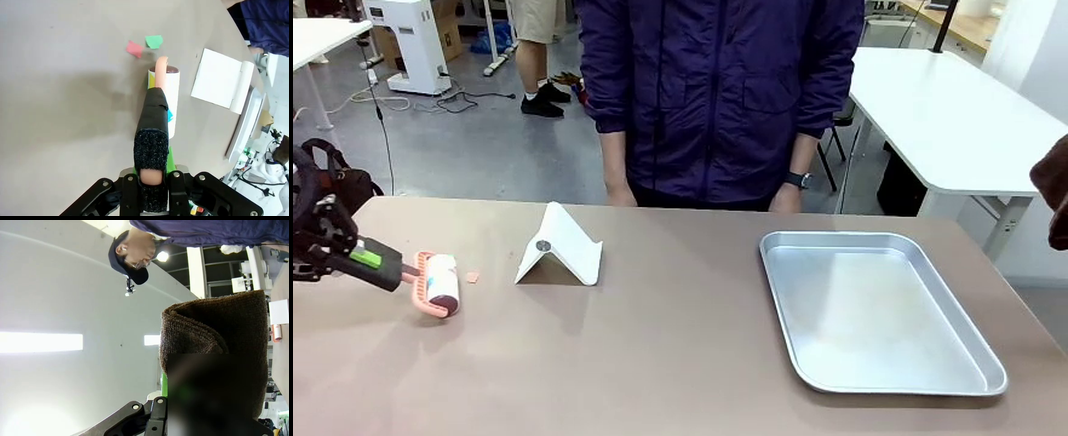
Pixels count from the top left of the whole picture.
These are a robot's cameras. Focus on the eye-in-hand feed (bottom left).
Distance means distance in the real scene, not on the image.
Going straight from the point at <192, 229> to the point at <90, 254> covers 1.60 metres.
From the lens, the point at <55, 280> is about 1.44 metres away.
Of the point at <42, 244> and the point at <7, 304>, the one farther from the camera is the point at <42, 244>.
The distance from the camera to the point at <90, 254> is 1.77 metres.
